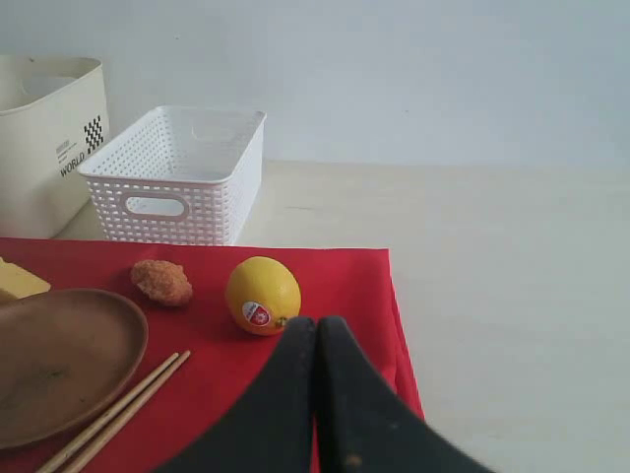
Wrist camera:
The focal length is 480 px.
Operator: What's the fingertip-to-target distance if the target is the lemon?
Robot: 24.7 cm
